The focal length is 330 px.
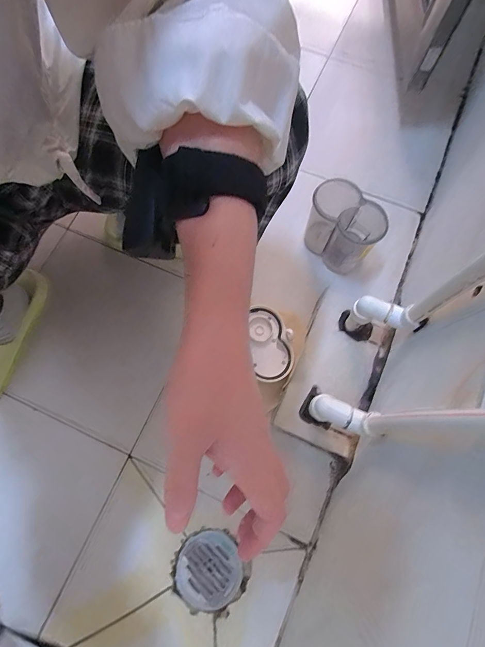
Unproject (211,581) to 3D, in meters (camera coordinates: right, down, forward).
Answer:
(-0.044, 0.372, 0.473)

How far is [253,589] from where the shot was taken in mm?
469

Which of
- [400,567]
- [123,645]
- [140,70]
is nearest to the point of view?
[140,70]

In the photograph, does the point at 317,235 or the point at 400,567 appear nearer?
the point at 400,567

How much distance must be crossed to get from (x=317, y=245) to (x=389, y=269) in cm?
15.9

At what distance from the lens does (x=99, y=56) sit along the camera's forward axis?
0.583ft

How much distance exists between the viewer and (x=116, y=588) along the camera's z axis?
1.502 feet

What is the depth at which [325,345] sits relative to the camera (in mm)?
520

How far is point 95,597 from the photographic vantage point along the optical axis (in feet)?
1.464

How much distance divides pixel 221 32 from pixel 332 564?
0.517 m

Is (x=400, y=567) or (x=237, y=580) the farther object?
(x=237, y=580)

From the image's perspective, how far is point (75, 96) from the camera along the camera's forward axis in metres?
0.304

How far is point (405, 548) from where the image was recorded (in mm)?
287

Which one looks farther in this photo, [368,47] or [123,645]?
[368,47]

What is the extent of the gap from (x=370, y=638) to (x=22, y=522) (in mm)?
475

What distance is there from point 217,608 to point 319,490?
0.215m

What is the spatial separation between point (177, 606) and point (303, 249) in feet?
1.966

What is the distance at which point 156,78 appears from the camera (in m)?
0.162

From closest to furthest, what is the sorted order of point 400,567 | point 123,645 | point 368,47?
point 400,567, point 123,645, point 368,47

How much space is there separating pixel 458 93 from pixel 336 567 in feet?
2.829

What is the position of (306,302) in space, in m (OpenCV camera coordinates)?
(0.108, -0.036, 0.557)

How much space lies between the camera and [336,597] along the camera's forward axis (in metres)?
0.368

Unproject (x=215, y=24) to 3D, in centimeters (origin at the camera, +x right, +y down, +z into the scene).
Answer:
(-1.3, -14.2, 15.5)
